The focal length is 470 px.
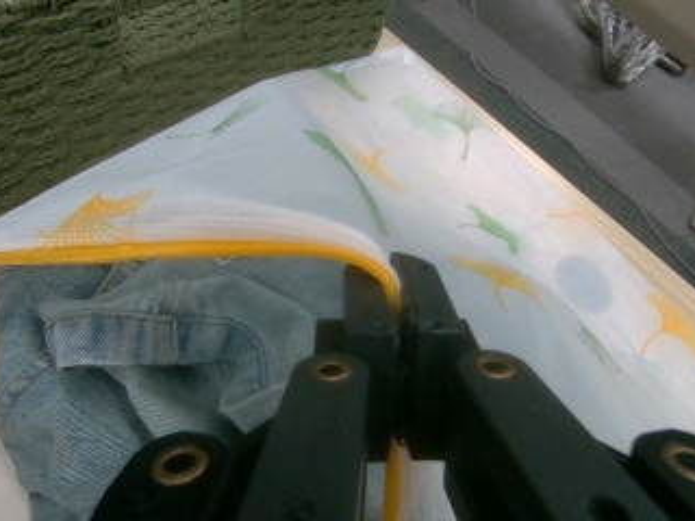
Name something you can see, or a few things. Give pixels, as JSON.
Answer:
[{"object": "denim garment", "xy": [153, 326]}]

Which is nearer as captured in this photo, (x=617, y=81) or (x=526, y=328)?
(x=526, y=328)

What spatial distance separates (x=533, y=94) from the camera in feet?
5.166

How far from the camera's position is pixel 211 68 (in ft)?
1.001

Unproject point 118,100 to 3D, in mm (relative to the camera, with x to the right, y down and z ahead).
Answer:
(-134, -93, 274)

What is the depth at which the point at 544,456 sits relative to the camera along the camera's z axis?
5.3cm

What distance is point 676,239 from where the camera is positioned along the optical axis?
142.0 cm

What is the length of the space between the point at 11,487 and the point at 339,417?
9.31 inches

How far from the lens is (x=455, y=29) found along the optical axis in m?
1.633

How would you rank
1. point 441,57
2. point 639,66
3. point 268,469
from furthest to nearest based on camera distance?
point 639,66
point 441,57
point 268,469

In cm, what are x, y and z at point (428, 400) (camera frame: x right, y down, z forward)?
(1.4, 2.4, 8.1)

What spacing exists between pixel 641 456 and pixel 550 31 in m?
2.058

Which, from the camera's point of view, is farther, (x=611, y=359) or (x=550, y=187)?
(x=550, y=187)

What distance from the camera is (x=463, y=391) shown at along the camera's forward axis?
0.068 m

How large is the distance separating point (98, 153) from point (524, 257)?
305 millimetres

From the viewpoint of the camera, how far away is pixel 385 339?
3.11 inches

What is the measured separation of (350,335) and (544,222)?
346mm

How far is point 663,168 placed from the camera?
5.114 feet
